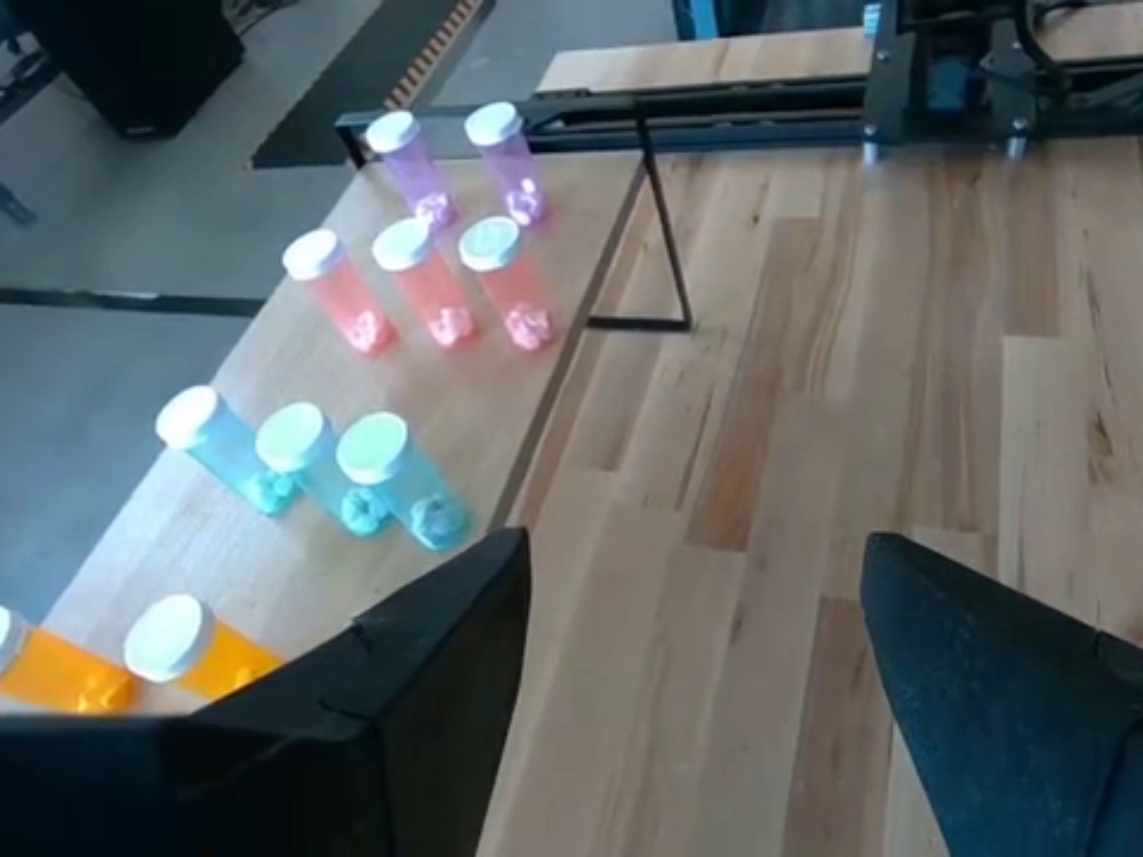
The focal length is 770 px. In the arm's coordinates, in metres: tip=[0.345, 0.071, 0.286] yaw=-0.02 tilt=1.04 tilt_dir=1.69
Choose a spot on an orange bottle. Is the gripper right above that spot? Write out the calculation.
Orange bottle: at (3, 655)
Where the gripper would land: below the picture
Error right in the picture ~ -0.254 m
Error up in the picture ~ 0.049 m
Picture right, in the arm's axes = (cos(yaw), sin(yaw)) = (cos(-0.02), sin(-0.02)) = (1.000, -0.020)
Picture up, in the arm's axes = (-sin(yaw), cos(yaw)) = (0.020, 1.000)
Move = error right * picture right + error up * picture up = -0.254 * (1.000, -0.020) + 0.049 * (0.020, 1.000) = (-0.253, 0.054) m
New position = tip + move = (0.345, 0.071) + (-0.253, 0.054) = (0.092, 0.125) m
Length of the move = sqrt((-0.253)**2 + 0.054**2) = 0.259 m
Lined up (within 0.02 m)? 0.259 >= 0.02, so no
